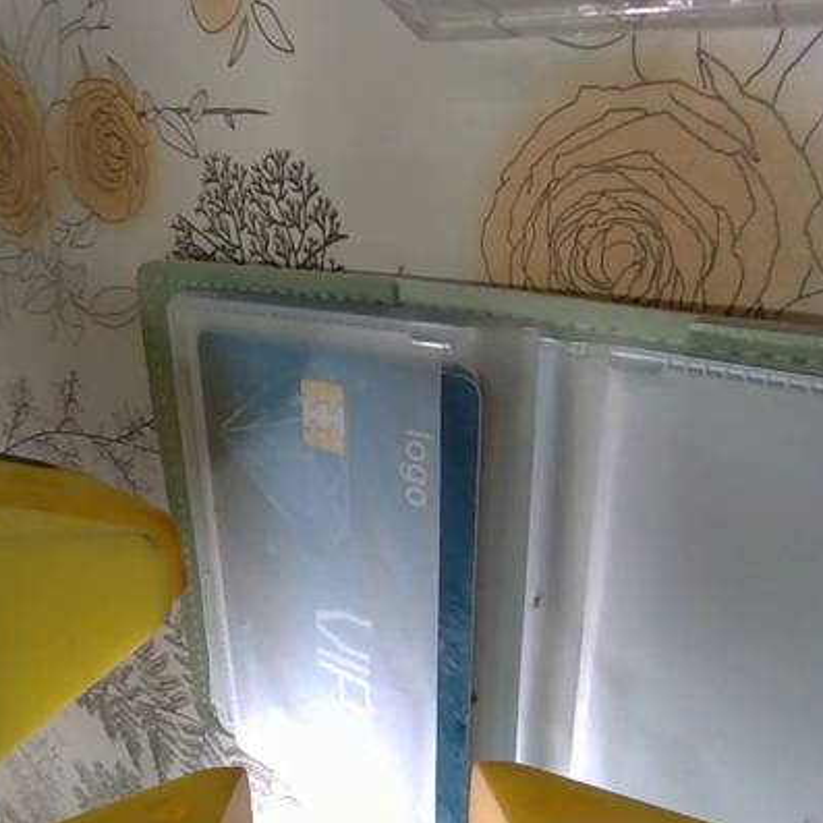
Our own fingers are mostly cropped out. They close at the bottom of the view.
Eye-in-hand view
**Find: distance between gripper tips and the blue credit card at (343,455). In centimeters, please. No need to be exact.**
5 centimeters.

